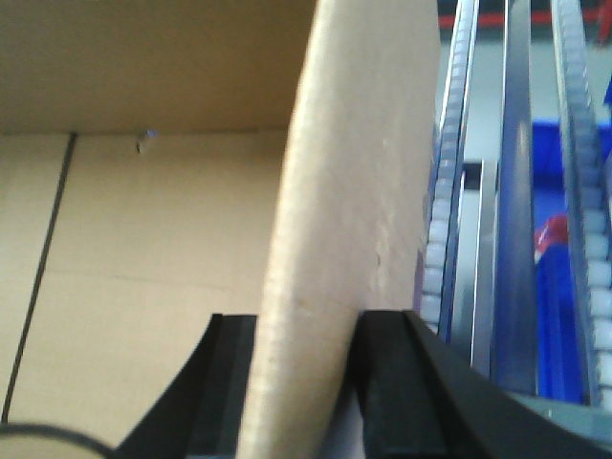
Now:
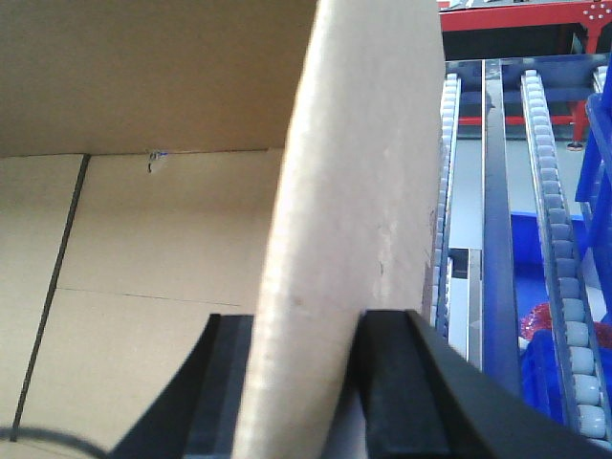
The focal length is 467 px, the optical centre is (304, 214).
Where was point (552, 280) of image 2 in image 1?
[572, 192]
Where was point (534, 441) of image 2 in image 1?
on the gripper
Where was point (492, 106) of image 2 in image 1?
[516, 1]
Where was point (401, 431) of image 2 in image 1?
on the gripper
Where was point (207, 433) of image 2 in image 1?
on the gripper
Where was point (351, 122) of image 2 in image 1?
moved
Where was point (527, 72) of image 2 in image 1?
out of view
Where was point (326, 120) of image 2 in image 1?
moved
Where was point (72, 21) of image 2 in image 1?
out of view
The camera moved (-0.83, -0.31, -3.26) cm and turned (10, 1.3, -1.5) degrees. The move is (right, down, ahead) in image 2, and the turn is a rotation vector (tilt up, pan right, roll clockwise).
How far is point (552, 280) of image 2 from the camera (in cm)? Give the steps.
Same point in image 1: (572, 192)
Lens distortion: small
Corrected for the turn = (572, 192) rotated by (-10, -1.3, 1.5) degrees = (560, 280)
Parallax in x = 560 − 552 = 8 px, too small to triangulate
Depth ≈ 58.9 cm
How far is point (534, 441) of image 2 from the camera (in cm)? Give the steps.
Same point in image 1: it moves with the camera, so can't triangulate
Depth ≈ 6.2 cm
